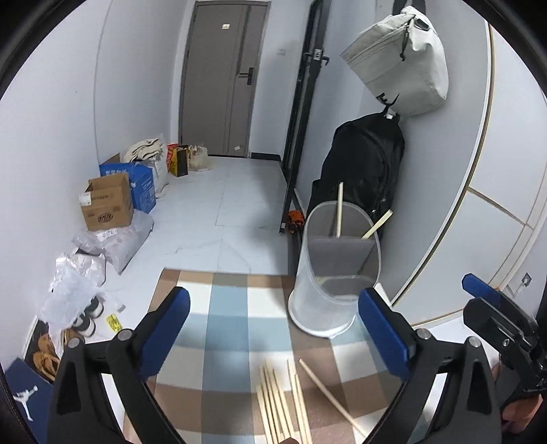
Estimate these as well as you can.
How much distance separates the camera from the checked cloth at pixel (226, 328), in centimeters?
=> Its depth is about 28.8 cm.
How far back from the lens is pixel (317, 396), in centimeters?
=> Depth: 21.4 cm.
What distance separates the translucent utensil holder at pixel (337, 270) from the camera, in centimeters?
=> 29.0 cm or so.
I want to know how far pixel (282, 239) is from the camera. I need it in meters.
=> Maybe 1.176 m.
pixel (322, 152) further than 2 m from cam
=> No
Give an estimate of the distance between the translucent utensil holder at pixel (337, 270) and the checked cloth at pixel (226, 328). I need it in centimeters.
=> Around 18.5 cm, point to point.
